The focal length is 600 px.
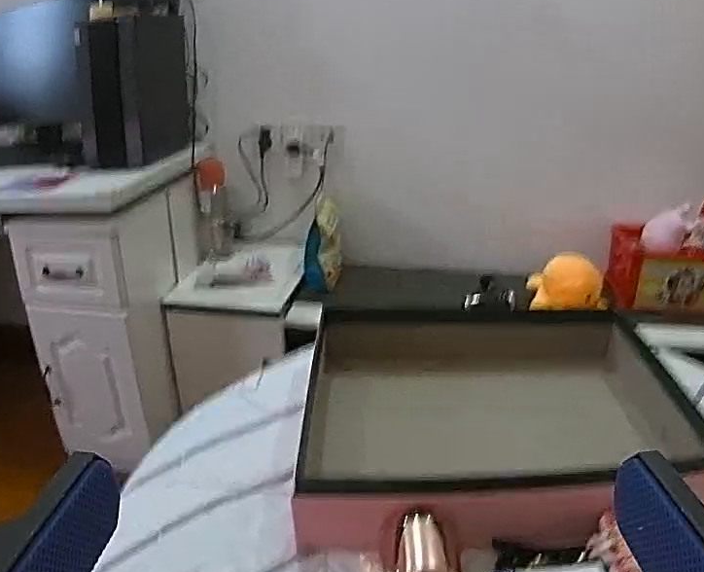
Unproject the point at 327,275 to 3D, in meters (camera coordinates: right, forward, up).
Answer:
(-0.062, 1.493, 0.026)

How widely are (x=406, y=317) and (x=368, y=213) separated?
3.577 feet

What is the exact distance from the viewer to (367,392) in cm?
50.5

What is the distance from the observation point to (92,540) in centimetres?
9.4

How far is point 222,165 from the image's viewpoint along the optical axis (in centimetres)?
154.3

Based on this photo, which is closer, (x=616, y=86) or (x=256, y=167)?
(x=616, y=86)

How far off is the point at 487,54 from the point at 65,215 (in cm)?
107.3

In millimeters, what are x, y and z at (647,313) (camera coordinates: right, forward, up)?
(717, 1333, -68)

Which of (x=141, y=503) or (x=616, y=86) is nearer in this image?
(x=141, y=503)

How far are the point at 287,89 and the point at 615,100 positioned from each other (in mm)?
864

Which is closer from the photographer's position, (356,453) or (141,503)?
(141,503)

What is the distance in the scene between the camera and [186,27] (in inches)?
58.74

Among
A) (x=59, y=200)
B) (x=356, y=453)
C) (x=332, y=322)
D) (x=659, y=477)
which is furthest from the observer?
(x=59, y=200)

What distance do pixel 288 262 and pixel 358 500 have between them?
4.090 ft

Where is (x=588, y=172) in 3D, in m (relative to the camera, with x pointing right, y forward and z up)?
(0.623, 1.474, 0.299)

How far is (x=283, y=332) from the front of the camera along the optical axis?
1.359 meters

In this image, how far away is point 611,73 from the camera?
137.2 centimetres

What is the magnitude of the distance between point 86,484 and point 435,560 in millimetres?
242

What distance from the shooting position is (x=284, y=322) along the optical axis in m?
1.350

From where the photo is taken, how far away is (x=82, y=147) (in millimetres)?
1445

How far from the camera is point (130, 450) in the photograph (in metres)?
1.386

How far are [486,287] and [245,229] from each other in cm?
68.5

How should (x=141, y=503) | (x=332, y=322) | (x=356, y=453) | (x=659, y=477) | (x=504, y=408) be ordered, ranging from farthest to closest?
(x=332, y=322), (x=504, y=408), (x=356, y=453), (x=141, y=503), (x=659, y=477)
